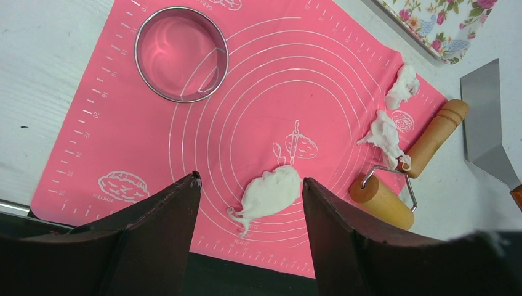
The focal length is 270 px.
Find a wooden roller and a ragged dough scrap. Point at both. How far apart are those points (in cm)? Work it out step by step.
Wooden roller: at (375, 197), depth ≈ 31.0 cm
Ragged dough scrap: at (273, 191), depth ≈ 29.9 cm
Offset across the image ≈ 12.1 cm
Depth offset = 31.0 − 29.9 = 1.1 cm
Straight-line distance = √(offset across the image² + depth offset²) = √(12.1² + 1.1²) = 12.1 cm
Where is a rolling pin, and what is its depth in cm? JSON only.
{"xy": [452, 113], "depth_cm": 33.4}
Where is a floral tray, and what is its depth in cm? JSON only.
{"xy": [442, 21], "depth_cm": 31.3}
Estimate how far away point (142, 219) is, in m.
0.085
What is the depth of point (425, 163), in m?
0.339
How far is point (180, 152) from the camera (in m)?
0.258
